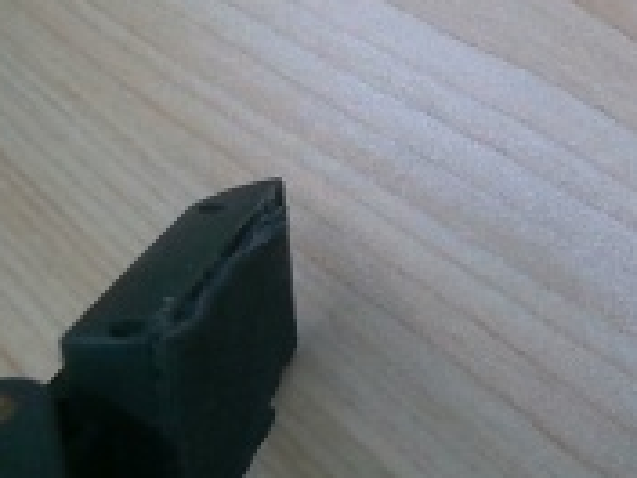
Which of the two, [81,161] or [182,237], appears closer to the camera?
[182,237]

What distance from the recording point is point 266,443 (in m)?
0.104

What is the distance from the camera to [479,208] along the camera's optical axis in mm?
112

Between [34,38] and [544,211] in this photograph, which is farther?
[34,38]

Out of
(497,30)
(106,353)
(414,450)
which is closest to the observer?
(106,353)

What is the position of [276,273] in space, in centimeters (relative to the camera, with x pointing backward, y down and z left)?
(-8.7, 0.3, 0.4)

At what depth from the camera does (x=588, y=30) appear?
0.122 metres

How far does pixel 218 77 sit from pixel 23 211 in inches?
1.36

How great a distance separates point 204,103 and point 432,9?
40mm

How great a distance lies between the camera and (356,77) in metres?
0.126

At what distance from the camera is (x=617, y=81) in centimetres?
11.6

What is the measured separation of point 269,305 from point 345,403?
0.026m

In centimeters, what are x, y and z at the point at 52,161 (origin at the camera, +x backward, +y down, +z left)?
(-12.9, -1.2, 3.9)

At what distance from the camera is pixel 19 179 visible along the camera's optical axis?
0.423ft

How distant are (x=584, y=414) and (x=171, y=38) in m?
0.089

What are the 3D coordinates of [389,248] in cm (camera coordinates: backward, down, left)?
(-11.2, 0.1, -1.0)

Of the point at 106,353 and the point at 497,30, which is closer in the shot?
the point at 106,353

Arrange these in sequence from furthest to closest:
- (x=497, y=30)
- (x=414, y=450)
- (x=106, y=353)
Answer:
(x=497, y=30), (x=414, y=450), (x=106, y=353)

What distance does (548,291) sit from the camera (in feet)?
0.343

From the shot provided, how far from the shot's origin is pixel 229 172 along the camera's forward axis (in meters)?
0.123

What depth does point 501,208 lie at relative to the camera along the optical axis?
111 millimetres

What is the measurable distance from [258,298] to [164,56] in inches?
2.62
